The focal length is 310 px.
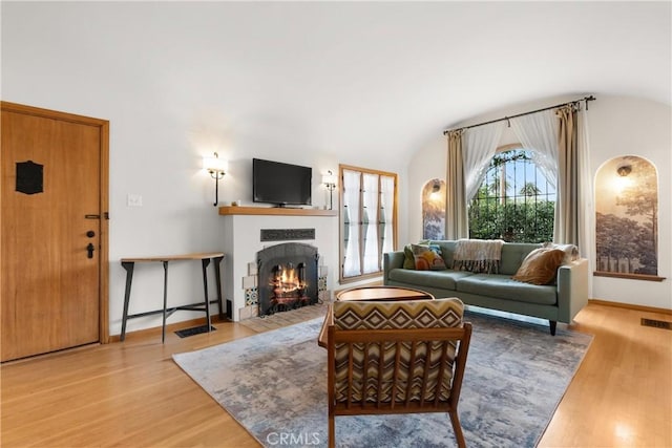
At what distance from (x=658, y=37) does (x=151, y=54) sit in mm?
4478

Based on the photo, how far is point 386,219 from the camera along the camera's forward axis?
19.3 ft

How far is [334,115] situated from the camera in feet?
14.2

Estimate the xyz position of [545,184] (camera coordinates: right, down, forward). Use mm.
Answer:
(3173, -604, 4766)

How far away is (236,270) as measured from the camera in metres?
3.55

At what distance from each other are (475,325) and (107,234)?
375cm

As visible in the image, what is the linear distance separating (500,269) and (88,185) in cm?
449

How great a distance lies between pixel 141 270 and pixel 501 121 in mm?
5365

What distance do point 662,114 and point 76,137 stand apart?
6344mm

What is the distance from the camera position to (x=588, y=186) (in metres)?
4.25

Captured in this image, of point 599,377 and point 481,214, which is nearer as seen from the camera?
point 599,377

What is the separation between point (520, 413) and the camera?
1.80 metres

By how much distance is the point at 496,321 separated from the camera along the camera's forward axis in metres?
3.48

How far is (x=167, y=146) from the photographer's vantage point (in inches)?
127

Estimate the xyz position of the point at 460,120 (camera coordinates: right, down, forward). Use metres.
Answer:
(2.12, -1.77, 5.37)

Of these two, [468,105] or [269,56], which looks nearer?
[269,56]

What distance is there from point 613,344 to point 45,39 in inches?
212

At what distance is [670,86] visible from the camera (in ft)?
11.2

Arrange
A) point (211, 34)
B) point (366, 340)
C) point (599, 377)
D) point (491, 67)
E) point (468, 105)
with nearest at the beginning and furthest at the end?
point (366, 340) → point (599, 377) → point (211, 34) → point (491, 67) → point (468, 105)

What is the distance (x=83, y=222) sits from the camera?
279 centimetres

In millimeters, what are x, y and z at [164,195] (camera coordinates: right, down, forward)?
(-1754, -290, 3215)

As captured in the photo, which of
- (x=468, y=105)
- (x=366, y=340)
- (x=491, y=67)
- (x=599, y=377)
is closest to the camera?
(x=366, y=340)

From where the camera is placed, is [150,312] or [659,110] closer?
[150,312]
